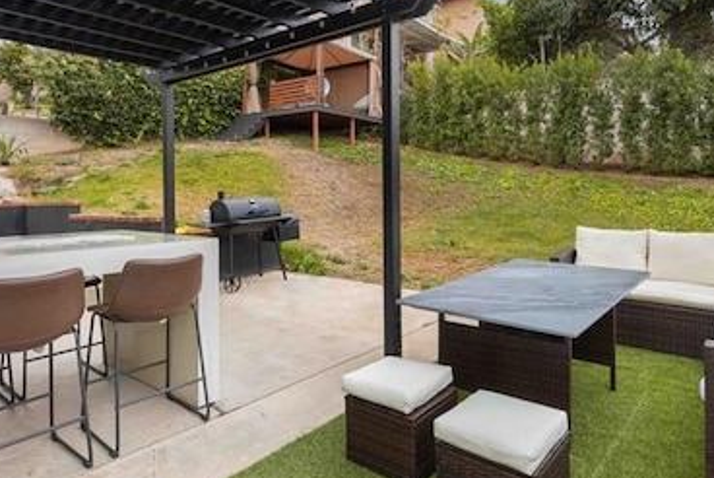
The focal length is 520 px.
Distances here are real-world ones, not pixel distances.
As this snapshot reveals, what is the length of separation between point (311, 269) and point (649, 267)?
444 cm

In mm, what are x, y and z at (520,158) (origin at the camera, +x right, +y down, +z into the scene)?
(3523, -1766, 10797)

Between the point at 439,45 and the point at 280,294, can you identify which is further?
the point at 439,45

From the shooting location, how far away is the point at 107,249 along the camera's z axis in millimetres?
3073

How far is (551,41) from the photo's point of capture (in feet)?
45.6

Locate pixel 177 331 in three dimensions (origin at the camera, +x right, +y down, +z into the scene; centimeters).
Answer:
(-117, 58, 351)

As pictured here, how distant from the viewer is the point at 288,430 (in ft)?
10.1

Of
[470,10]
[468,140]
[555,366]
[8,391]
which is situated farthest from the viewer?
[470,10]

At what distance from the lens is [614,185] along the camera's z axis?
902 centimetres

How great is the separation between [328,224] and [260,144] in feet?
15.6

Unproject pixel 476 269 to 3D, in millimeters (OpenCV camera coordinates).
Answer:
(1629, 369, 7048)

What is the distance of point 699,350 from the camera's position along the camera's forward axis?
384 centimetres

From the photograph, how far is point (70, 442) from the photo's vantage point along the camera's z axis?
10.0 feet

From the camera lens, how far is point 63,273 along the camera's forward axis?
252 centimetres

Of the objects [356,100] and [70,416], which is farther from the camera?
[356,100]

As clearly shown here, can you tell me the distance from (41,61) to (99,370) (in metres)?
11.6

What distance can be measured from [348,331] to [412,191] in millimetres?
6237

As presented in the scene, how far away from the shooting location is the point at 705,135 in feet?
27.3

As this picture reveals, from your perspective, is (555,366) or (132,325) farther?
(132,325)

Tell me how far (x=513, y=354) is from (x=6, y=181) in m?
11.5

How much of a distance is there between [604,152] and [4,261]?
9554 mm

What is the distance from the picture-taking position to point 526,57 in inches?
569

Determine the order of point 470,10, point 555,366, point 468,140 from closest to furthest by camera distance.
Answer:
point 555,366 < point 468,140 < point 470,10
